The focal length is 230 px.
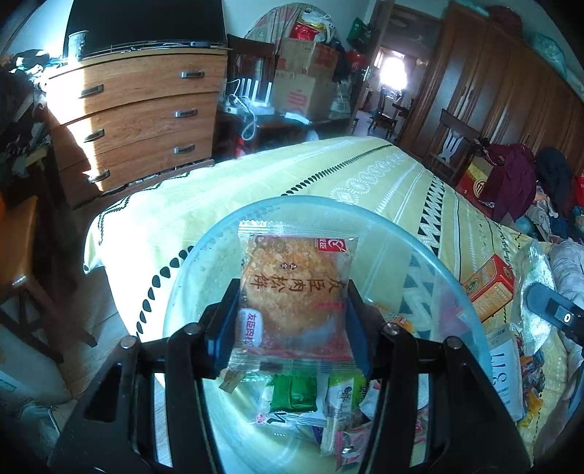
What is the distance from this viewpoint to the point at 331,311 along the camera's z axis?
0.101 m

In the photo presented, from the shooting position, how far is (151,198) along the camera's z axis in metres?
0.333

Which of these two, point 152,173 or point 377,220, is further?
point 152,173

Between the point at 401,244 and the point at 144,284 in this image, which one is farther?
the point at 401,244

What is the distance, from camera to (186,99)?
29.77 inches

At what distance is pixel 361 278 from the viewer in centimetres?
35.7

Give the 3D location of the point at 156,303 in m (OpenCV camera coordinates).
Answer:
(-0.161, 0.086, 0.230)

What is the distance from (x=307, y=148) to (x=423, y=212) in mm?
431

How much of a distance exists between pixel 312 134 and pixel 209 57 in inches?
40.05

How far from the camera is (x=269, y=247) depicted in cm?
12.1

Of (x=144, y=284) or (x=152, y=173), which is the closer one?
(x=144, y=284)

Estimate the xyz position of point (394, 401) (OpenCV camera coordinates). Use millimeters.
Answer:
(28, 45, 42)

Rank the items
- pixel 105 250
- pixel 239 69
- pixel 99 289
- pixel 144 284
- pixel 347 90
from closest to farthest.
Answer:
pixel 144 284
pixel 105 250
pixel 99 289
pixel 239 69
pixel 347 90

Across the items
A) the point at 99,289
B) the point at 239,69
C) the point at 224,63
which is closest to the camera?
the point at 99,289

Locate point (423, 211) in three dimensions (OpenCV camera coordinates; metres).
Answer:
(0.447, -0.069, 0.640)

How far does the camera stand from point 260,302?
102mm

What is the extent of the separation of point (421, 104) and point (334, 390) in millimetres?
2220

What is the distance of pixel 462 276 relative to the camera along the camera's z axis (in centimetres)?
46.0

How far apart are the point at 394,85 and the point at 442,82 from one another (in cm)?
256.1

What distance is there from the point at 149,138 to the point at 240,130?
1.728 feet

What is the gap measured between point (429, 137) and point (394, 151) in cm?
99.7

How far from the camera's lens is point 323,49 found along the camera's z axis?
1.148 meters

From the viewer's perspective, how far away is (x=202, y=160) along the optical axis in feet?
3.476
